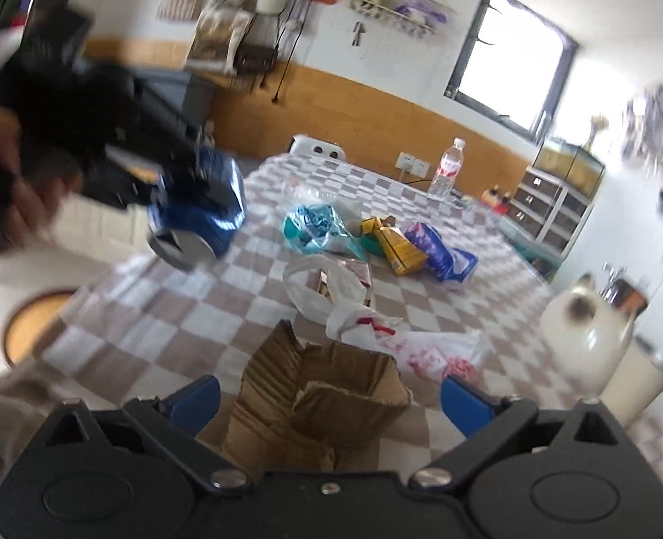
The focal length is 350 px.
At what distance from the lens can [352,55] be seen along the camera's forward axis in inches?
59.01

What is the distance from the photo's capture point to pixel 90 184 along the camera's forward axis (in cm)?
19.7

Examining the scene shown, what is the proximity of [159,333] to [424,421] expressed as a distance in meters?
0.20

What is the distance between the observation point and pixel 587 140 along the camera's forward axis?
45.73 inches

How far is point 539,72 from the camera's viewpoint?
152.5 centimetres

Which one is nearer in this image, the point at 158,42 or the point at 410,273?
the point at 410,273

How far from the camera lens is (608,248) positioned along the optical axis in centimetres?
105.6

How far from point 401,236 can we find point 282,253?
16.8 centimetres

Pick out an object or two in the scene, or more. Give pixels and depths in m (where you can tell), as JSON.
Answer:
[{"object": "round bin", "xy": [33, 328]}, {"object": "can", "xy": [199, 210], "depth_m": 0.216}]

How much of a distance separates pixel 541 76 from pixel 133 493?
2.28 meters

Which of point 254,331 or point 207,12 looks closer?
point 254,331

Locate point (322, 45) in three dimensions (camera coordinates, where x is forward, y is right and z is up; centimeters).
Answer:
(147.6, -4.7, 111.5)

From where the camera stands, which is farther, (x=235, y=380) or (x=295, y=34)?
(x=295, y=34)

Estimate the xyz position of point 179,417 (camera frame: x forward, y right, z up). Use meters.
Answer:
(0.093, -0.047, -0.045)

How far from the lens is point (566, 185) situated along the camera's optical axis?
3.842 ft

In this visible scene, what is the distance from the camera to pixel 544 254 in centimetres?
131.2

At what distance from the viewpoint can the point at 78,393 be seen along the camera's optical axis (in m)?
0.15

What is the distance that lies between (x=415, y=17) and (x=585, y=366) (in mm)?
1681
